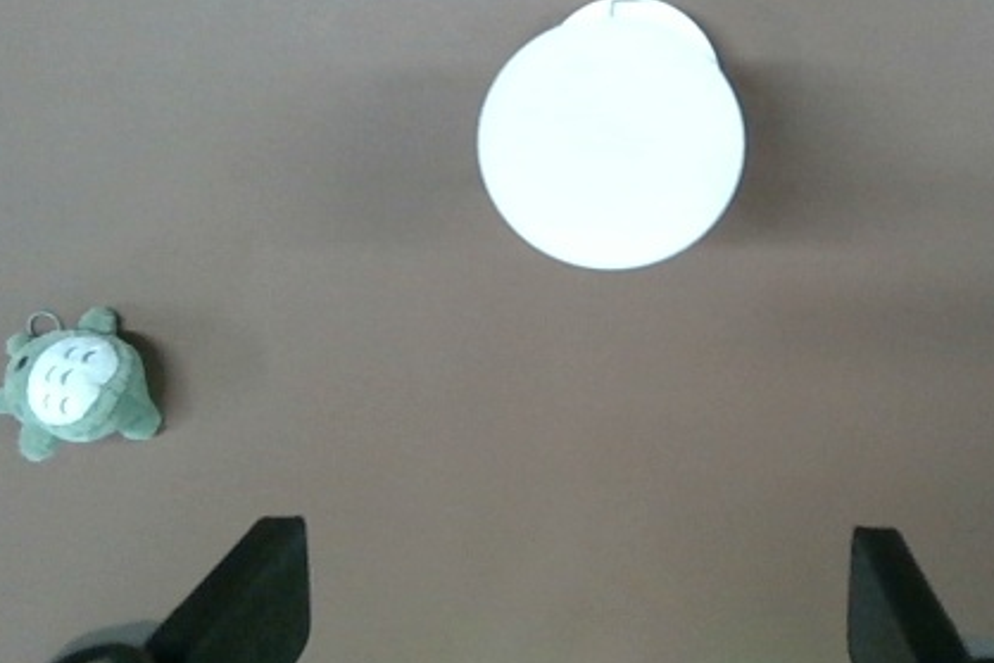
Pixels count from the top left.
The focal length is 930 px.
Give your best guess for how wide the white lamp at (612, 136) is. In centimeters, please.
Looks like 11.7cm.
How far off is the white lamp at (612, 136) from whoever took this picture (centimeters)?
About 40.7cm from the camera.
